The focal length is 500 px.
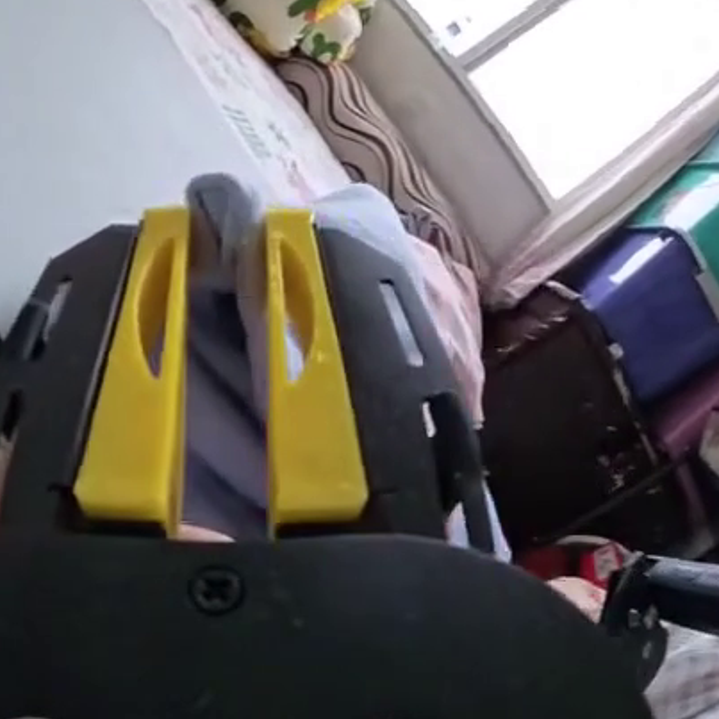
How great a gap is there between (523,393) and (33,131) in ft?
4.607

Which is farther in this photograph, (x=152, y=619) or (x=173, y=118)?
(x=173, y=118)

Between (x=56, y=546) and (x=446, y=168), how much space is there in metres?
2.085

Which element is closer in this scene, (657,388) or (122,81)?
(122,81)

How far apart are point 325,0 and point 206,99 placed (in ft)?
3.673

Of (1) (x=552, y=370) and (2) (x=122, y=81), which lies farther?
(1) (x=552, y=370)

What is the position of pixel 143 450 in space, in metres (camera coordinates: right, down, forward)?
(-0.030, 0.015, 0.069)

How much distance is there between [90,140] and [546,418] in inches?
55.59

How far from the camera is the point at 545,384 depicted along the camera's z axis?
142.4cm

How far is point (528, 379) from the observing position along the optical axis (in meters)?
1.427

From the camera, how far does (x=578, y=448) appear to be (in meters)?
1.439

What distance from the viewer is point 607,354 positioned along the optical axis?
1.379 m

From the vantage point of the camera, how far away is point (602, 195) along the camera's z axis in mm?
1724

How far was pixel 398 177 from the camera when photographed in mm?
1649

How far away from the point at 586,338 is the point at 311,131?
3.246ft

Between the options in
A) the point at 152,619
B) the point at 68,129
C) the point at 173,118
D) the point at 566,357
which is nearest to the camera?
the point at 152,619

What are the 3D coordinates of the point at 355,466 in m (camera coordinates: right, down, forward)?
(0.000, 0.016, 0.076)

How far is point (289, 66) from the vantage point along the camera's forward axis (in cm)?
151.6

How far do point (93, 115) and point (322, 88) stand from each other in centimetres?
149.0

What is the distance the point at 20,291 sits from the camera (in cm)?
16.2

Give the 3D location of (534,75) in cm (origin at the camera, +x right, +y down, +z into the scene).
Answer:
(86.2, -119.4, 198.6)

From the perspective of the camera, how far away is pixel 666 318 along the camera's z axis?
1.376 meters

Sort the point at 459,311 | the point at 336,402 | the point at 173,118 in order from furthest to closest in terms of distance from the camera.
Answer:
the point at 459,311 > the point at 173,118 > the point at 336,402
